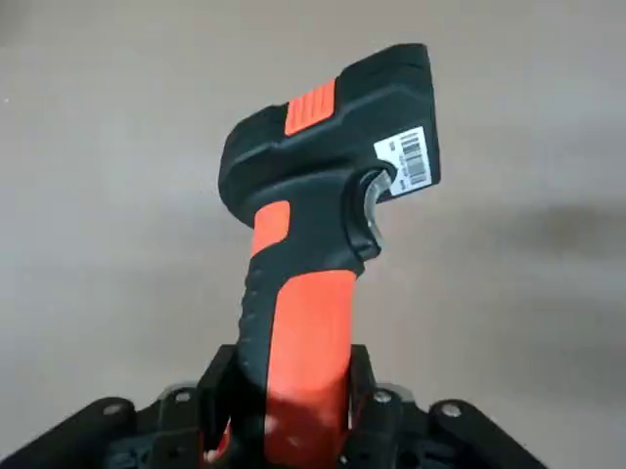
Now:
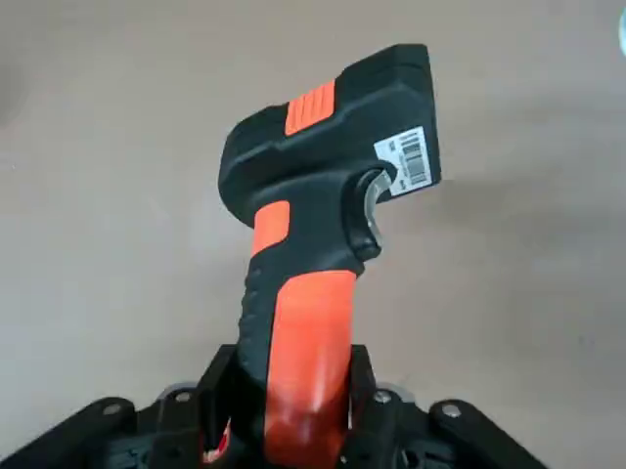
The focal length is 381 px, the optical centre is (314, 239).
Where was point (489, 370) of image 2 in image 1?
[504, 408]
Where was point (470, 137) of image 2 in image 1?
[534, 166]
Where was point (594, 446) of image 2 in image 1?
out of view
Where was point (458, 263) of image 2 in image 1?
[494, 296]
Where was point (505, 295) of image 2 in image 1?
[535, 337]
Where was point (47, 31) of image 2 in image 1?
out of view
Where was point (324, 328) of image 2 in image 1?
moved
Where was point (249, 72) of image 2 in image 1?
[300, 42]
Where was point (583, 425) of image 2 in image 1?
out of view
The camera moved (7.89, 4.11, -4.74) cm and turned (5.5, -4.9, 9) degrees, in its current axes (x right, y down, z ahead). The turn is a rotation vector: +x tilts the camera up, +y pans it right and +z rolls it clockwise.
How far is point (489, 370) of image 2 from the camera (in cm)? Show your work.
Same point in image 1: (504, 408)
Lens distortion: small
With the camera's turn undone = (504, 408) rotated by (-5.5, 4.9, -9) degrees = (587, 426)
Disparity in x = 587 − 489 = 98 px
Pixels from centre = 587 − 314 = 273 px
Depth = (focal length × move right − pixels from centre × move ahead) ÷ disparity = (381 × 7.89 − 273 × (-4.74)) ÷ 98 = (3006.09 − (-1294.02)) ÷ 98 = 4300.11 ÷ 98 = 43.9 cm
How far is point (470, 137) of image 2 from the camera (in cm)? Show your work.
Same point in image 1: (534, 166)
Lens distortion: small
With the camera's turn undone = (534, 166) rotated by (-5.5, 4.9, -9) degrees = (563, 163)
Disparity in x = 563 − 470 = 93 px
Pixels from centre = 563 − 314 = 249 px
Depth = (focal length × move right − pixels from centre × move ahead) ÷ disparity = (381 × 7.89 − 249 × (-4.74)) ÷ 93 = (3006.09 − (-1180.26)) ÷ 93 = 4186.35 ÷ 93 = 45.0 cm
